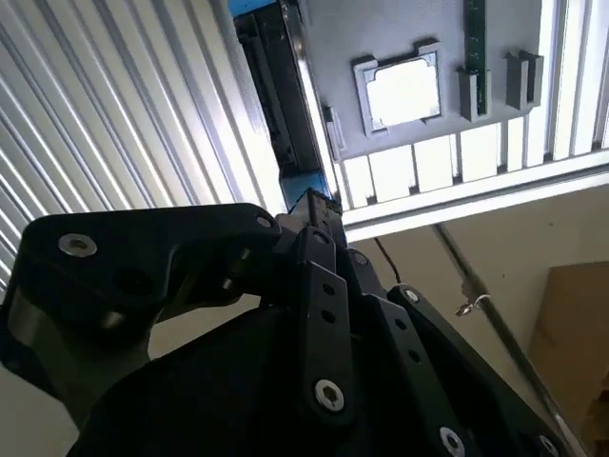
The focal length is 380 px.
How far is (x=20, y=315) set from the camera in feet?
0.211

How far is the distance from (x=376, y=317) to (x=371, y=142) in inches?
9.61

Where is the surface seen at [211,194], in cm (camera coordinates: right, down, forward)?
(-8.7, -3.4, 34.7)

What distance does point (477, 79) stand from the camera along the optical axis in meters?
0.269

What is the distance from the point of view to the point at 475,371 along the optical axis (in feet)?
0.296

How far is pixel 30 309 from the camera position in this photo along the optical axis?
0.063 meters

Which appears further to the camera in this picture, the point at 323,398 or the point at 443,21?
the point at 443,21

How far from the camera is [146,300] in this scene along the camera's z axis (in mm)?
68

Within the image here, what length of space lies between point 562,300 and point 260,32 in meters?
1.601

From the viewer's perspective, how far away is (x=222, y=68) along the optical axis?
288 millimetres

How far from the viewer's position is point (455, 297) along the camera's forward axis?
139.8 centimetres

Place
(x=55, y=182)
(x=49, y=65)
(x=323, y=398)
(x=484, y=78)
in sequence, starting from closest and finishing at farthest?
(x=323, y=398) → (x=484, y=78) → (x=49, y=65) → (x=55, y=182)

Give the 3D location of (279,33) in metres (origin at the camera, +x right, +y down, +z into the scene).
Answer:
(-0.010, -0.074, 0.140)

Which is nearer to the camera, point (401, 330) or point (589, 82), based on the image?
point (401, 330)

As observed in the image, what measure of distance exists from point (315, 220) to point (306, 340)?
0.215 feet

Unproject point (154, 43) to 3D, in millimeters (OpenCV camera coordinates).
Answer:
(-112, -141, 278)

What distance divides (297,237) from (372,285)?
0.027m

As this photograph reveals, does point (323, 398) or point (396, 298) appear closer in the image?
point (323, 398)

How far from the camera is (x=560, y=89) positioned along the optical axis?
299 mm

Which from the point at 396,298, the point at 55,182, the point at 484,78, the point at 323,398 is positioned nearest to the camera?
the point at 323,398

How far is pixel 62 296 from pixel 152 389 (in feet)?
0.074

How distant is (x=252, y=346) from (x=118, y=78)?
0.294 metres

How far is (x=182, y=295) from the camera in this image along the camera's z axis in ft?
0.305
